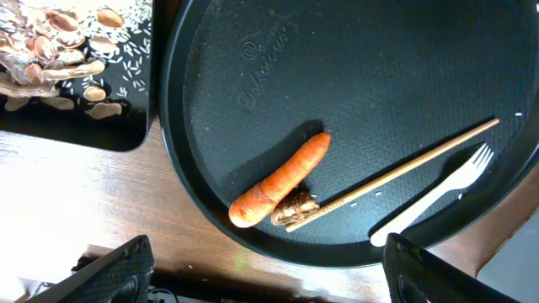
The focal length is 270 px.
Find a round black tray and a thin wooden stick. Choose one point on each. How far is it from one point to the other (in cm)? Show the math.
Round black tray: at (390, 72), depth ≈ 24.4 cm
Thin wooden stick: at (453, 142), depth ≈ 27.3 cm
Difference across the image ≈ 9.9 cm
Depth difference = 27.3 - 24.4 = 2.9 cm
Distance = √(difference across the image² + depth difference²) = √(9.9² + 2.9²) = 10.3 cm
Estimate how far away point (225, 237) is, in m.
0.33
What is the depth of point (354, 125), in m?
0.27
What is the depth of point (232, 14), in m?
0.22
